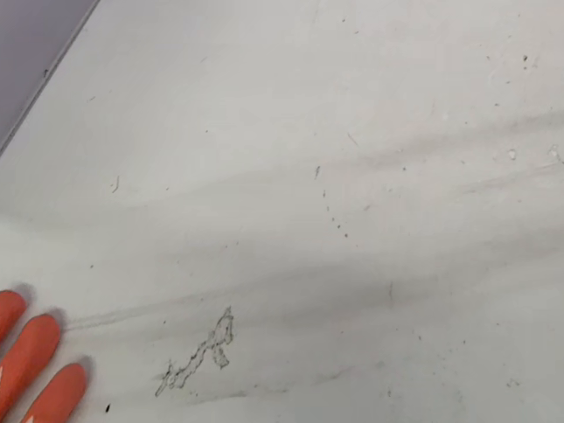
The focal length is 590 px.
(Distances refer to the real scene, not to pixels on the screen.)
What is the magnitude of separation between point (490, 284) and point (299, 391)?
0.308ft

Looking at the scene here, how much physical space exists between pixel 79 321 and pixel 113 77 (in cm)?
15.8

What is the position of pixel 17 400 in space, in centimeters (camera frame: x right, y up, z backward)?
(-12.3, -8.0, -27.7)

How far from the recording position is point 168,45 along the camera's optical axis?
1.267 feet

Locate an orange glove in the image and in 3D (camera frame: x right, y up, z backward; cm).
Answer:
(17, 366), at (-12.0, -6.4, -27.0)

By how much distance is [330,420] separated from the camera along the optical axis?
10.05 inches

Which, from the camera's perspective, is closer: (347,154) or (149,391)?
(149,391)

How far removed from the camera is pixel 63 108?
0.377m

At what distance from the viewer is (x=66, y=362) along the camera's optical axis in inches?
11.36

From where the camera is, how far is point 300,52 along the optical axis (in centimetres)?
36.1

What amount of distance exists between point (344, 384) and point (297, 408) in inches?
0.86

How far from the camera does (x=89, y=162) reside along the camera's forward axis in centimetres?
35.0

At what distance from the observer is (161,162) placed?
33.9 centimetres

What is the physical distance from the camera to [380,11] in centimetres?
36.4

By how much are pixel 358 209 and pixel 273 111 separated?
0.081 m

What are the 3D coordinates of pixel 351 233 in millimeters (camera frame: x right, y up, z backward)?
(32, -9, -294)
